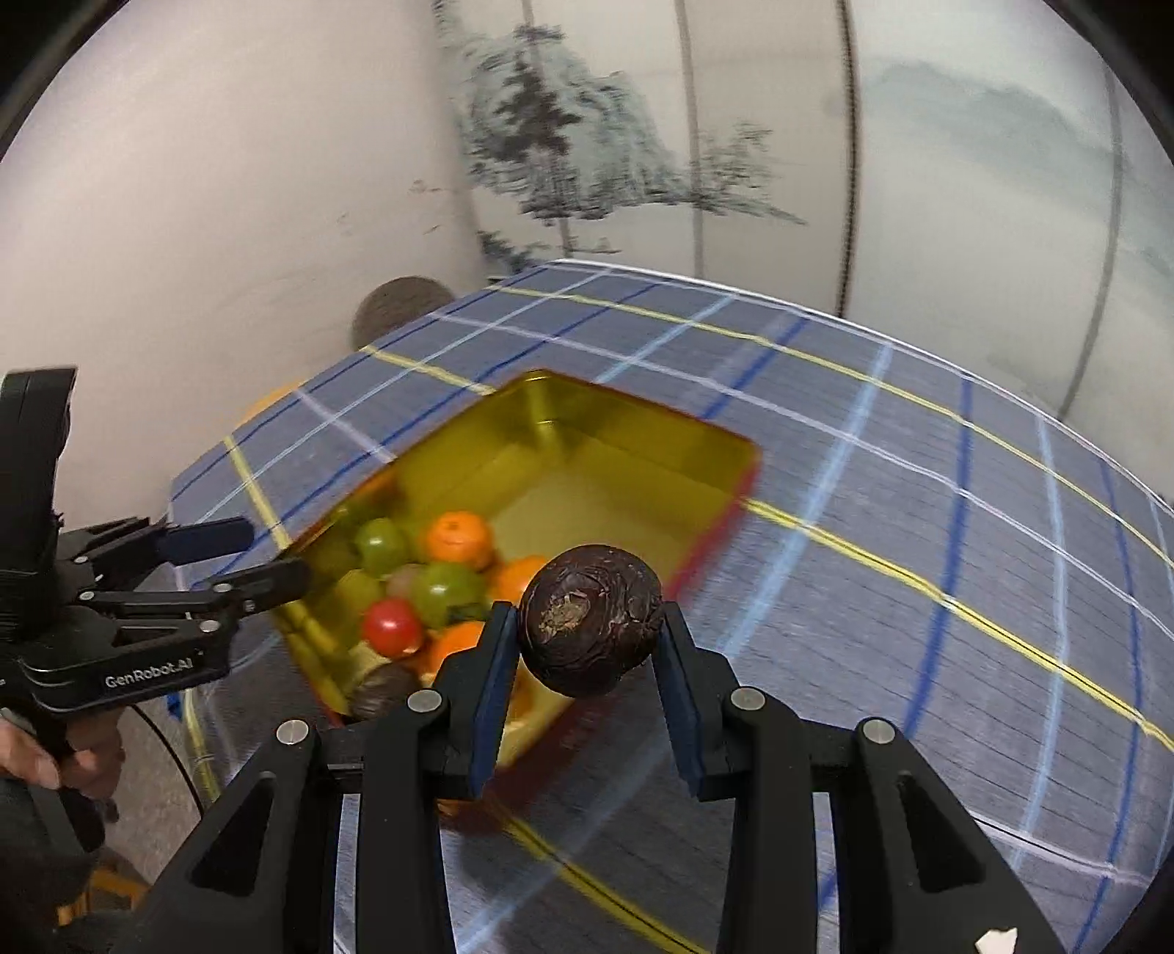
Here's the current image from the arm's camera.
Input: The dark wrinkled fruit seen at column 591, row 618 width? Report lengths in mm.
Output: About 40 millimeters.
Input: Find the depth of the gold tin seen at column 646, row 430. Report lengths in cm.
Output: About 28 centimeters.
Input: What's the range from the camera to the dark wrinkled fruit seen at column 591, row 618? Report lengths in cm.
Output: About 10 centimeters.
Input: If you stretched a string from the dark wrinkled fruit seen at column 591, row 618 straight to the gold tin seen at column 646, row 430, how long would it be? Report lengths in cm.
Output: About 20 centimeters.
